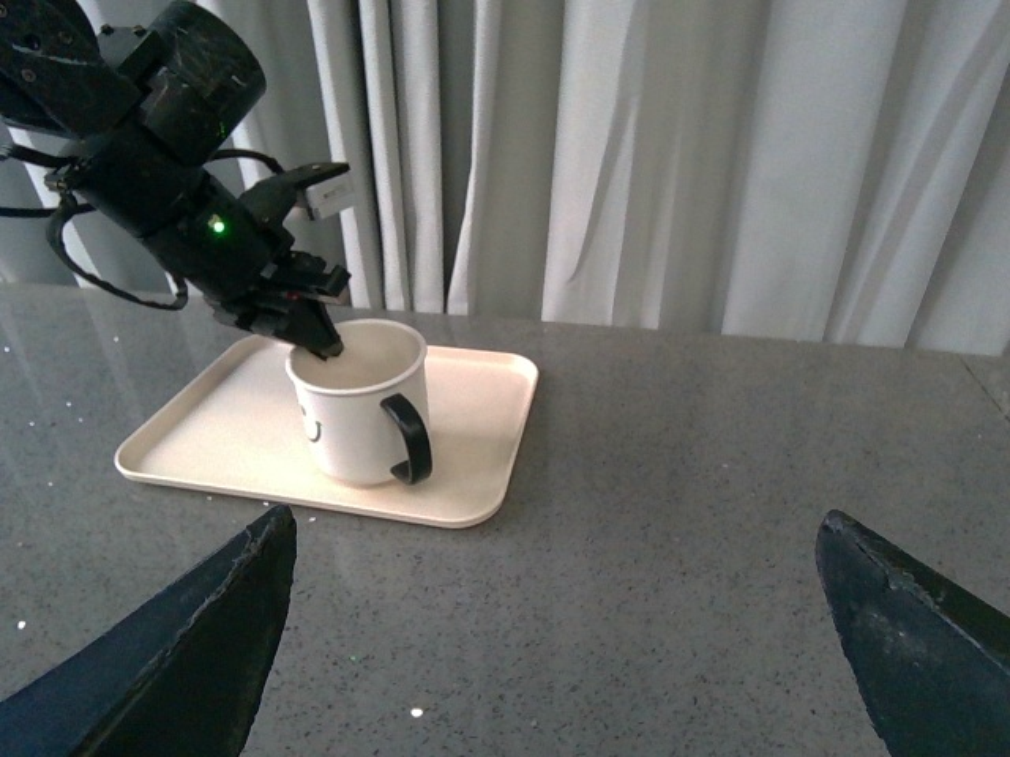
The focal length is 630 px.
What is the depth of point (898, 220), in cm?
53.9
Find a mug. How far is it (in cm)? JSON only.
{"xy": [363, 398], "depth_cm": 39.1}
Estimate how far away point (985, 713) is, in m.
0.07
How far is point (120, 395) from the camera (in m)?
0.56
